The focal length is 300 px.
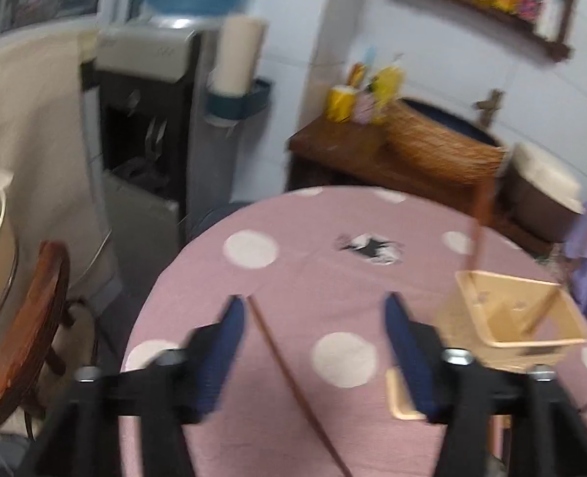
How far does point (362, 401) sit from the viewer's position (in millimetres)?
260

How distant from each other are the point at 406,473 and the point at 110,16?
104.9 centimetres

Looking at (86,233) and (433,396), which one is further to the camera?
(86,233)

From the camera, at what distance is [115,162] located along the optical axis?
73.6 cm

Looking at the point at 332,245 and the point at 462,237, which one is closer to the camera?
the point at 332,245

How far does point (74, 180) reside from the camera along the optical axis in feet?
2.170

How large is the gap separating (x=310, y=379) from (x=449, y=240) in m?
0.383

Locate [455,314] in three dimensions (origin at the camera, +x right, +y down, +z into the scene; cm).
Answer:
(12.3, 6.0, 20.2)

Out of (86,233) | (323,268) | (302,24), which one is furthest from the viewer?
(86,233)

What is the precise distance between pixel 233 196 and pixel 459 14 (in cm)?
103.1

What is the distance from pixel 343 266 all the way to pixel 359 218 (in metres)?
0.128

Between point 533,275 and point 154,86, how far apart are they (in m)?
0.882

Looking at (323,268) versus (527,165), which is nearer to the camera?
(323,268)

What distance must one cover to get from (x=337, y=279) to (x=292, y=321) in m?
0.093

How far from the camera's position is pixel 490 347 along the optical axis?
15.6cm

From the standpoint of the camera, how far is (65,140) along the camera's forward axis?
57.9 centimetres

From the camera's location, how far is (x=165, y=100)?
53.8 cm

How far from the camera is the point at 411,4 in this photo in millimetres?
752

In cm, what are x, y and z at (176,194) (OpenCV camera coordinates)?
(-28.3, -10.3, 68.4)

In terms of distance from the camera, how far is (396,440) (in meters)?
0.228

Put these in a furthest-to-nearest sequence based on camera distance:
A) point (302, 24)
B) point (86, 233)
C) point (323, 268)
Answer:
point (86, 233), point (302, 24), point (323, 268)

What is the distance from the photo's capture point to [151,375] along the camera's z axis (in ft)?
0.225

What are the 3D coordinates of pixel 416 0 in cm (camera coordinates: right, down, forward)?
(41.4, -82.5, 73.4)
